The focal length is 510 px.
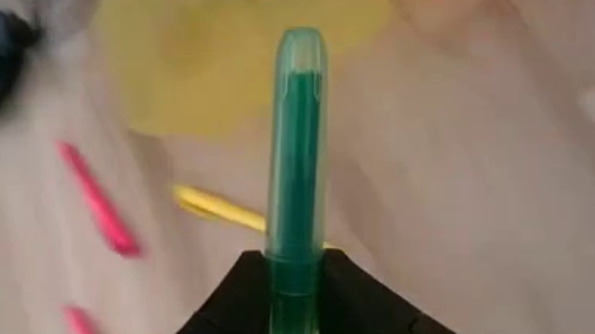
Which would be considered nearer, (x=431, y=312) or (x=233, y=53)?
(x=431, y=312)

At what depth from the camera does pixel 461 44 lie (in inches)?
12.32

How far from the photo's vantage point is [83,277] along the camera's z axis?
0.41m

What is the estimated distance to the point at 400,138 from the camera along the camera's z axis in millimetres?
317

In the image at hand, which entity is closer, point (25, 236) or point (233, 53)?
point (233, 53)

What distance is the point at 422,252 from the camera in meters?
0.30

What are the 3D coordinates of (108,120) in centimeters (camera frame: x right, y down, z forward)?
(-16.5, -4.0, 42.8)

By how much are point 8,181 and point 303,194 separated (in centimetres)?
47.3

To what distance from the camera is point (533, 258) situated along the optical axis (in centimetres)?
27.6

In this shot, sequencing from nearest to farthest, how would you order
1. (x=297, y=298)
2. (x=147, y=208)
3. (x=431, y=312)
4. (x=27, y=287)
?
(x=297, y=298) < (x=431, y=312) < (x=147, y=208) < (x=27, y=287)

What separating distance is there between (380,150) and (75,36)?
31.9 centimetres

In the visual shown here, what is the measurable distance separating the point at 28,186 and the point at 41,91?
9.4 cm

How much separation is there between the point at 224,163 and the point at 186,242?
0.216ft

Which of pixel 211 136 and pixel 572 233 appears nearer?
pixel 572 233

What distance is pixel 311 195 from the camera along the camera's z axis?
0.325 ft

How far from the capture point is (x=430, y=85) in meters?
0.32

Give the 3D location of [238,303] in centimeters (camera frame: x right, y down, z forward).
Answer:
(-0.9, 2.1, 7.7)

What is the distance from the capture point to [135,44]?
37.8cm

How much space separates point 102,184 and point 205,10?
6.64 inches

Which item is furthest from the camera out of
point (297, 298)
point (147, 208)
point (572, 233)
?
point (147, 208)

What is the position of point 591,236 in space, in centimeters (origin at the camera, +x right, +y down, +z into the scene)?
(14.7, 3.5, 26.7)

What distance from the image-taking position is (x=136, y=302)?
38.0cm
